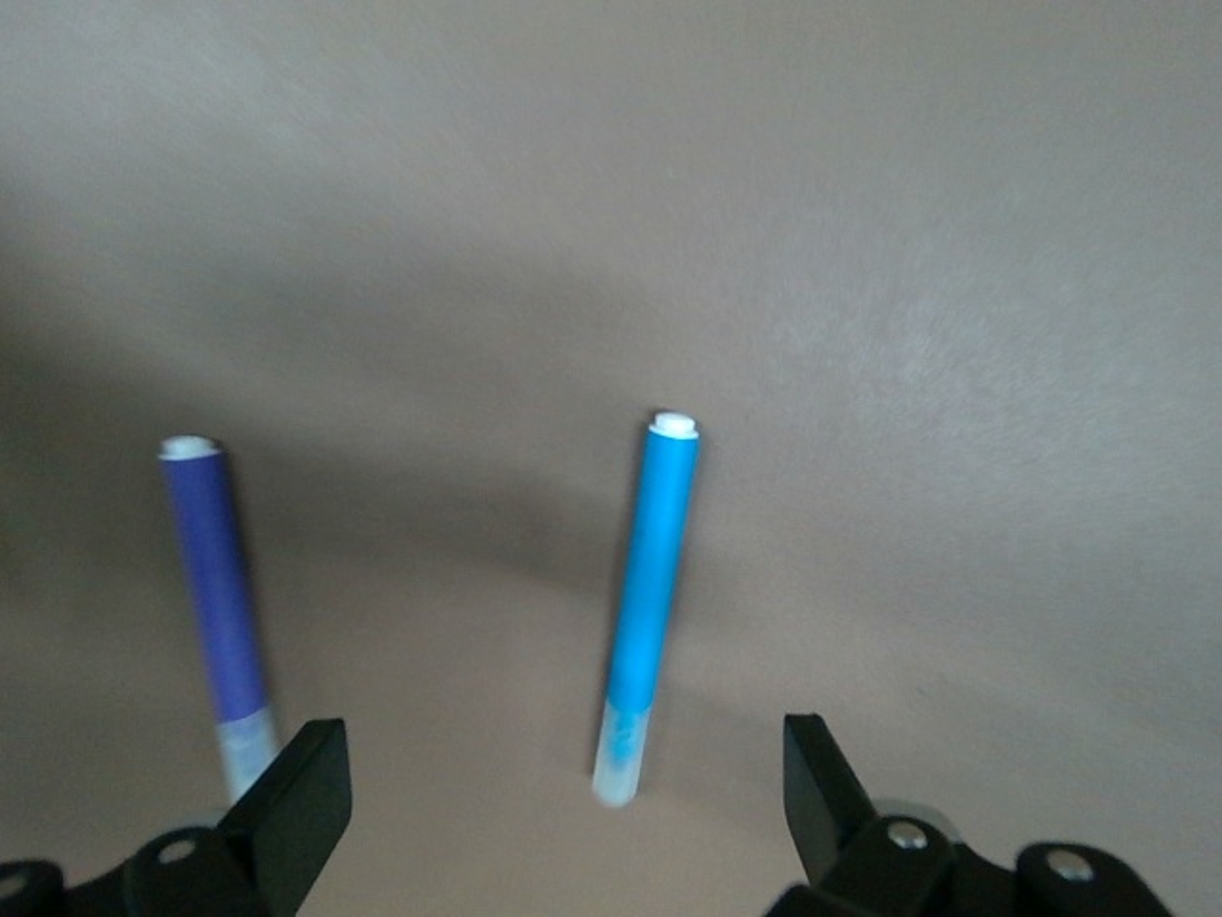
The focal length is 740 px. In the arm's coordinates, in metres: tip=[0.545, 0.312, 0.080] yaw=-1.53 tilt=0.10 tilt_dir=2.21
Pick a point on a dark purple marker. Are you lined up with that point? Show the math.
Dark purple marker: pixel (216, 604)
Going straight down, the gripper lands at: (600, 597)
Error right in the image ≈ -0.125 m
Error up in the image ≈ 0.001 m
Image right, in the arm's axes = (cos(yaw), sin(yaw)) = (cos(-1.53), sin(-1.53)) = (0.041, -0.999)
Image up, in the arm's axes = (-sin(yaw), cos(yaw)) = (0.999, 0.041)
Move = error right · image right + error up · image up = -0.125 · (0.041, -0.999) + 0.001 · (0.999, 0.041) = (-0.004, 0.125) m
Target = tip + move = (0.545, 0.312) + (-0.004, 0.125) = (0.541, 0.437) m
Length of the move = √((-0.004)² + 0.125²) = 0.125 m
Lined up (within 0.02 m)? 0.125 ≥ 0.02, so no
